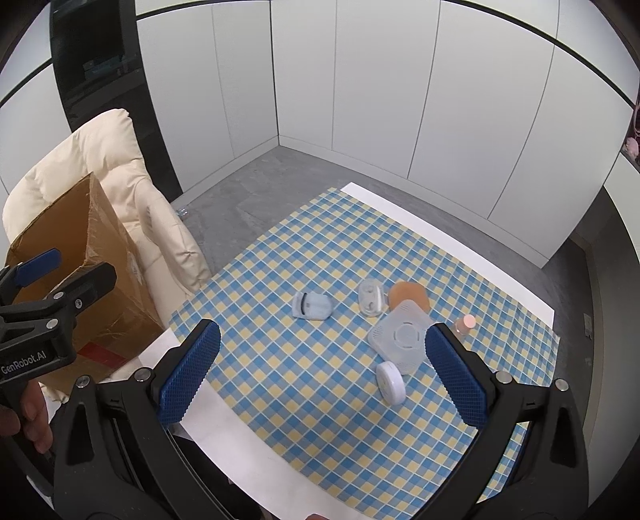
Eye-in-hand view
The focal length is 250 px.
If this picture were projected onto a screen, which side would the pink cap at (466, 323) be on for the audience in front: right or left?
right
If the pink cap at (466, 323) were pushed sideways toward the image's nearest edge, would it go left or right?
right
